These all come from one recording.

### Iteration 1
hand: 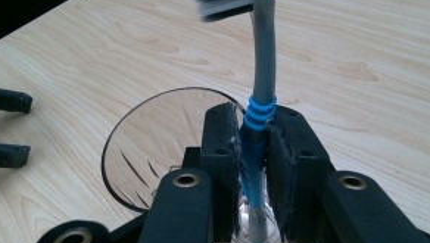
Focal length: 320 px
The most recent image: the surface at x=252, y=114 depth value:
9 cm.
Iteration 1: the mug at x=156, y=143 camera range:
20 cm.

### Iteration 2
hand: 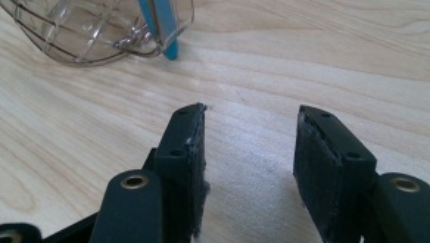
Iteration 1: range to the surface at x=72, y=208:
27 cm.
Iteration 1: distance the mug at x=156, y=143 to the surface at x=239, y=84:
15 cm.
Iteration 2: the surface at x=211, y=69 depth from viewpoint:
15 cm.
